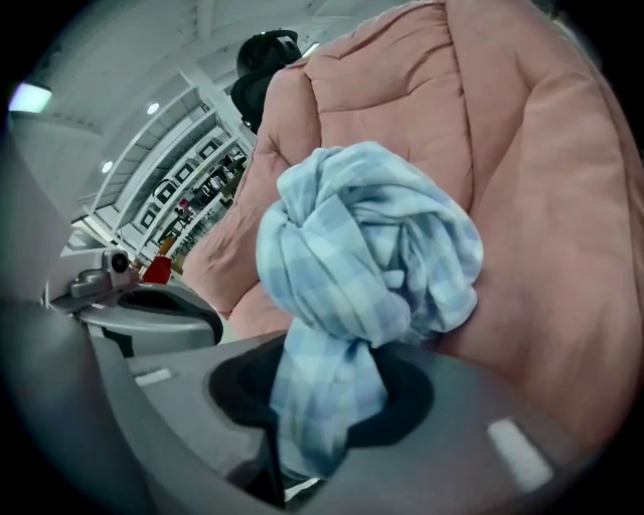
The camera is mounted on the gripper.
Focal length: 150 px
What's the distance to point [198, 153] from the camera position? 51.5 inches
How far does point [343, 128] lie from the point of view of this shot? 11.7 inches
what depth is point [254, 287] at 13.5 inches
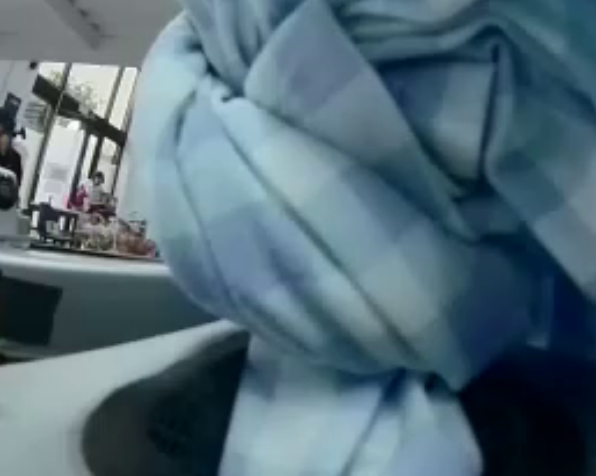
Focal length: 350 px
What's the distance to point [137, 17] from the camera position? 96.1 inches
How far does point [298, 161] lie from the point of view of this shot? 2.6 inches
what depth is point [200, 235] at 2.9 inches
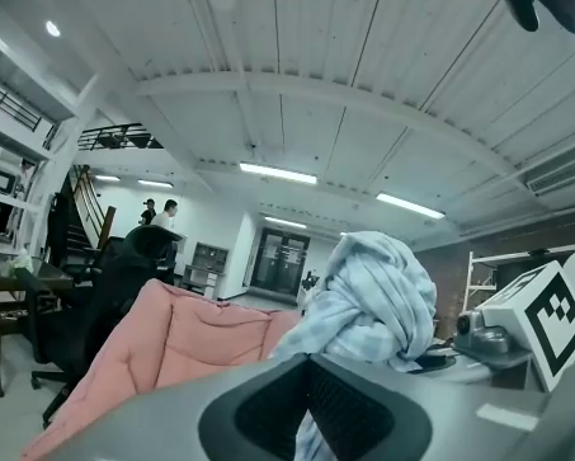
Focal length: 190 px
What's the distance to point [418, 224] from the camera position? 151.5 inches
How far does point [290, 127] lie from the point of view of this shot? 102.1 inches
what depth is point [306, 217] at 189.8 inches
